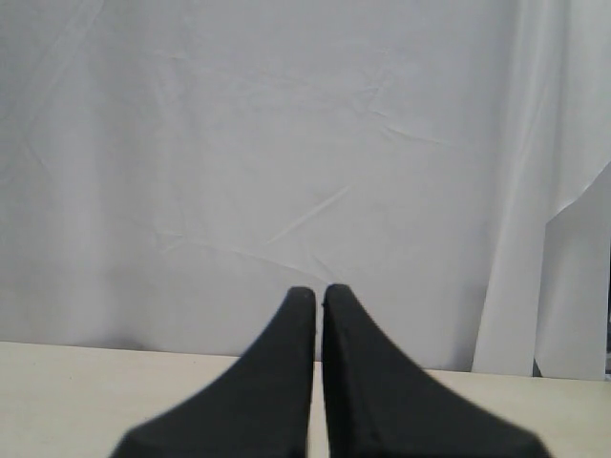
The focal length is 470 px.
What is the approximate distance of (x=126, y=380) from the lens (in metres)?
0.656

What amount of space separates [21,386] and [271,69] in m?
0.550

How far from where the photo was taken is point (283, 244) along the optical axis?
2.457 ft

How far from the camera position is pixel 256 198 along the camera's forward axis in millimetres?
738

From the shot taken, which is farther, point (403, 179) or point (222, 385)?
point (403, 179)

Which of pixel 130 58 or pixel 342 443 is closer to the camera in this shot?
pixel 342 443

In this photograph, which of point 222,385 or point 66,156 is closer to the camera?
point 222,385

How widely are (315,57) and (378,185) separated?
0.214m

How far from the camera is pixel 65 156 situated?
2.346ft

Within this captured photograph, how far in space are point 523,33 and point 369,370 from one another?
0.731 m

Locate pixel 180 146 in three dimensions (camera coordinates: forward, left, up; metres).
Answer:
(0.722, 0.189, 0.097)

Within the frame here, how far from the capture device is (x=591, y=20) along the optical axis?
2.123ft

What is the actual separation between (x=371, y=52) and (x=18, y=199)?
0.576 meters

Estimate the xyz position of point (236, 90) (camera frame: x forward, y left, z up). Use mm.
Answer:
(704, 102, 179)

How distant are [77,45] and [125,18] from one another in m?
0.080

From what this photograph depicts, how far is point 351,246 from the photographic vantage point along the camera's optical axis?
2.455 ft

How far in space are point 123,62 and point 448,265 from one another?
58.0 centimetres

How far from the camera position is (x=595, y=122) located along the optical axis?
0.668 meters

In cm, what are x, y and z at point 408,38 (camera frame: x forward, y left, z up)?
(69.1, -15.1, 25.0)

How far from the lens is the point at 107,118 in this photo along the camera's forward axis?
70.9 centimetres

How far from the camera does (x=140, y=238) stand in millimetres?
743
